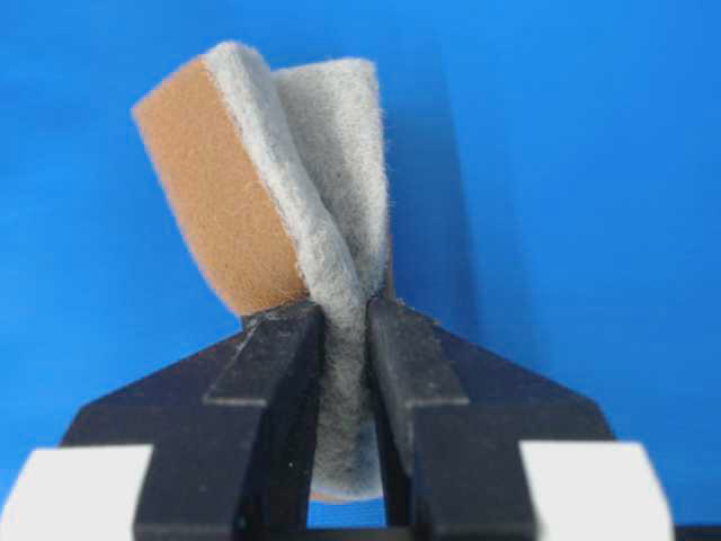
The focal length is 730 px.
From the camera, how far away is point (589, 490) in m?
0.068

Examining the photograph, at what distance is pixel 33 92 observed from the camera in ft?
0.669

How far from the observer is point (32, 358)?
0.628 ft

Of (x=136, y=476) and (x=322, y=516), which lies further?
(x=322, y=516)

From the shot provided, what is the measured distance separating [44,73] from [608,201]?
0.159 m

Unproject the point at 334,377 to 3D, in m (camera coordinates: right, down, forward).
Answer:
(-0.005, 0.020, 0.154)

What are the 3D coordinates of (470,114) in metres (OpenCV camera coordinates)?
(0.031, -0.045, 0.199)

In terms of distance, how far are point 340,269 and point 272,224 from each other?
0.019 m

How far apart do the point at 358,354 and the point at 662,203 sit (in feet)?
0.324

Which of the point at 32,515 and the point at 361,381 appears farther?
the point at 361,381

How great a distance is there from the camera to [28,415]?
7.43 inches

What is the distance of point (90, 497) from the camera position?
2.61 inches

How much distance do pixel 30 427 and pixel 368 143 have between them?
11.3 centimetres

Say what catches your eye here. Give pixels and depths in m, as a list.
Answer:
- sponge [272,169]: 0.155 m

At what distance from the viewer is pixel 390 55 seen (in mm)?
201

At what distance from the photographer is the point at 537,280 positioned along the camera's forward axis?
7.57 inches

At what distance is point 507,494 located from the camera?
67 mm

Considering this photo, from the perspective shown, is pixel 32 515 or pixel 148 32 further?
pixel 148 32
